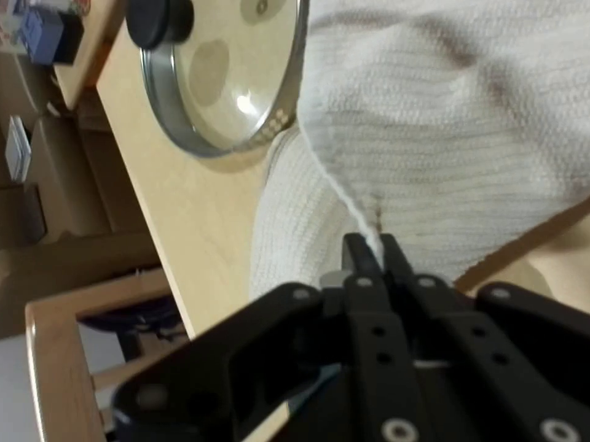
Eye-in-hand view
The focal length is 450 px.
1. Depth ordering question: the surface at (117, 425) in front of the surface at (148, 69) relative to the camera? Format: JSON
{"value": true}
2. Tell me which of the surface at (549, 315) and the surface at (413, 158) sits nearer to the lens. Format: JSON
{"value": "surface at (549, 315)"}
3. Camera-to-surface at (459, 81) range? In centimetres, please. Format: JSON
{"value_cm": 17.8}
